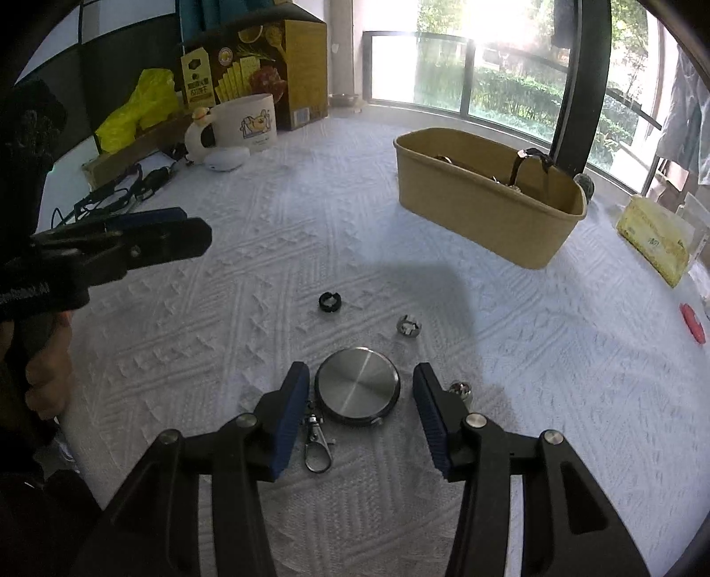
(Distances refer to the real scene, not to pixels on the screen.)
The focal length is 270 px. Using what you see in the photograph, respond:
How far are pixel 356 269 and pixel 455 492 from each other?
5.50 inches

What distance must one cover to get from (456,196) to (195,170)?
35.3 cm

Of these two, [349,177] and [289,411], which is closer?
[289,411]

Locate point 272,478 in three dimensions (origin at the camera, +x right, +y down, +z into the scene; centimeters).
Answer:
(-2.5, 5.2, 6.3)

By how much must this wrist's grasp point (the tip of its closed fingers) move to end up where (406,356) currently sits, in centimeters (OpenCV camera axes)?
(2.3, -0.7, 0.6)

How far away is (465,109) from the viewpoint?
1.457 meters

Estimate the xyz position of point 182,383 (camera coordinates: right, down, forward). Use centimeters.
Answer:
(-9.7, 4.7, 12.1)

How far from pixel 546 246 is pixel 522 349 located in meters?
0.079

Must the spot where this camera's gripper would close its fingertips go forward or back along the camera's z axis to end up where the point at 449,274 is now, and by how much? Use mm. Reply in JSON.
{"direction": "forward", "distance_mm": 43}

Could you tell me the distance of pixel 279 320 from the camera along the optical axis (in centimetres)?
15.0

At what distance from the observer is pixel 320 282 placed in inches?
6.64

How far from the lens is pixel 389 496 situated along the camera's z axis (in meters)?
0.090

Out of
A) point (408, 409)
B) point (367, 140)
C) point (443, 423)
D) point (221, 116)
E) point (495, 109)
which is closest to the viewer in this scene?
point (443, 423)

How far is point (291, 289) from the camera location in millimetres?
165

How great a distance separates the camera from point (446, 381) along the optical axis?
0.407ft

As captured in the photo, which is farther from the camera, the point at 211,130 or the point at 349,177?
the point at 211,130

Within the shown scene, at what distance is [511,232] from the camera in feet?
0.540

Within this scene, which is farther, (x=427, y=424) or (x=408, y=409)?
(x=408, y=409)

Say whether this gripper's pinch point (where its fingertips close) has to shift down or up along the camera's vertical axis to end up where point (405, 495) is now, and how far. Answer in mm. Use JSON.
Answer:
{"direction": "down", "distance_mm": 46}

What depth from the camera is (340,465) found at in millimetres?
100

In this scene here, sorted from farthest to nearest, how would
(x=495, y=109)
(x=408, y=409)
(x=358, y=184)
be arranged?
(x=495, y=109) > (x=358, y=184) > (x=408, y=409)

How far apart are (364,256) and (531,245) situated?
12.0cm

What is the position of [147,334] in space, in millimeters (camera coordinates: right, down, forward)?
(-140, 24, 140)

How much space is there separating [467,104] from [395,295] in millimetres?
1977

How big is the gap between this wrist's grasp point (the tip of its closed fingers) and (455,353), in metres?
0.051

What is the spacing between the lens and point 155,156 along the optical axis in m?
0.323

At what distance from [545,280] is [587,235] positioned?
0.129 metres
